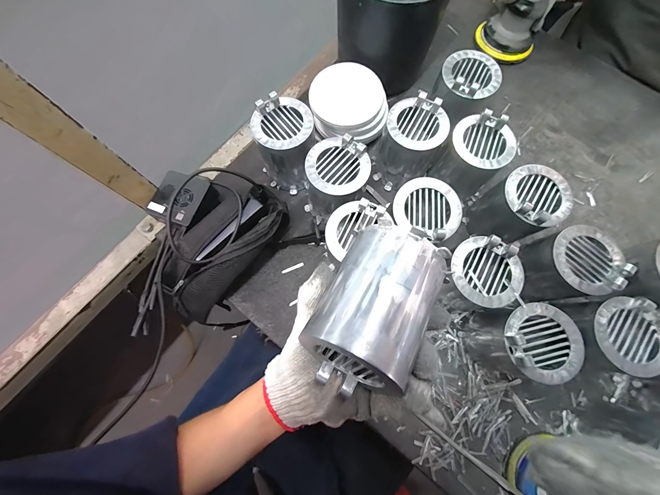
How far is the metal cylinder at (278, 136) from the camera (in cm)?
43.7
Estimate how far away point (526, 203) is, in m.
0.369
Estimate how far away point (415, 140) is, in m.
0.398
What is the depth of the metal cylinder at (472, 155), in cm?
43.4
